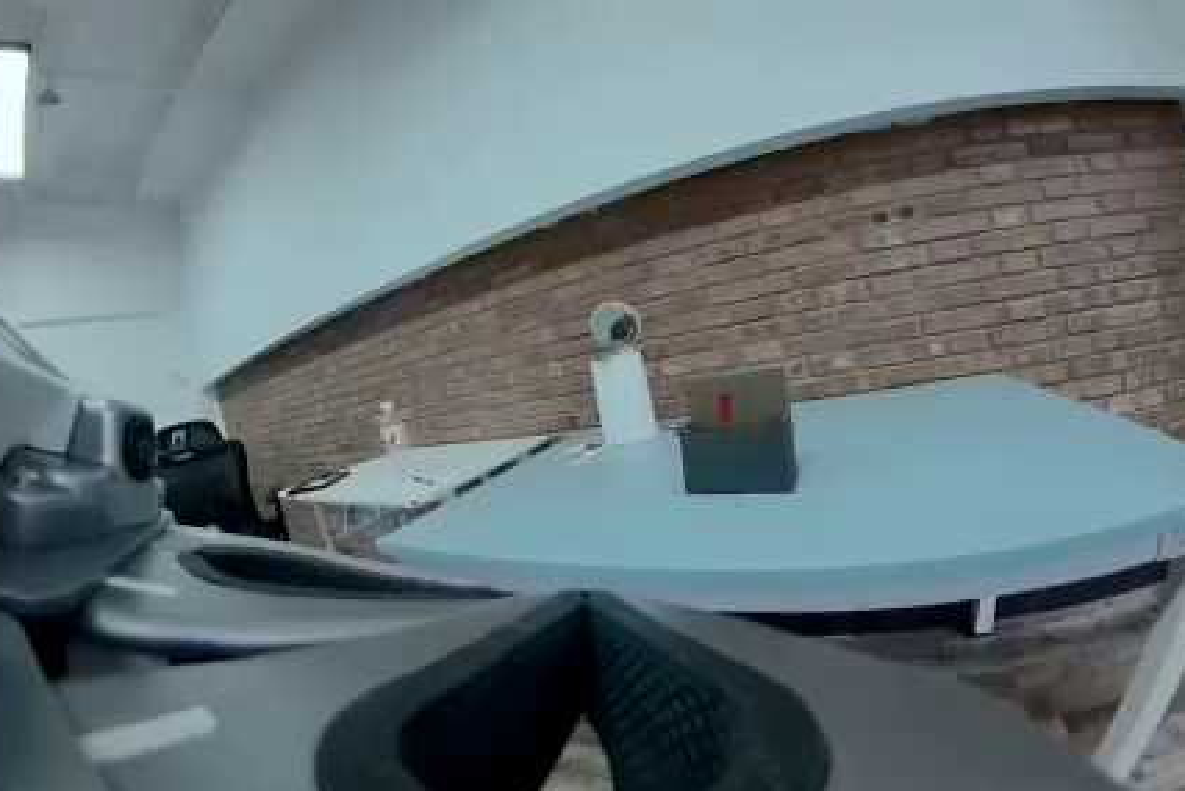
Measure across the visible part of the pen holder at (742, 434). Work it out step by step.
Real span ~ 14.9 cm
Edges: (682, 441), (792, 428)
Span in the image = sqrt((792 - 682)**2 + (441 - 428)**2) = 111 px
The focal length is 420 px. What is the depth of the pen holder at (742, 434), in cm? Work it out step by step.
Distance = focal length * real span / span in the image = 420 * 14.9 / 111 = 56.4 cm
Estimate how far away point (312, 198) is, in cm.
157.7
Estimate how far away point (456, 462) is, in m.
1.24
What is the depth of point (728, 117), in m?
0.85
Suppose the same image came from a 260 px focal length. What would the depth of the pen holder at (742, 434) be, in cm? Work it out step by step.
Distance = focal length * real span / span in the image = 260 * 14.9 / 111 = 34.9 cm
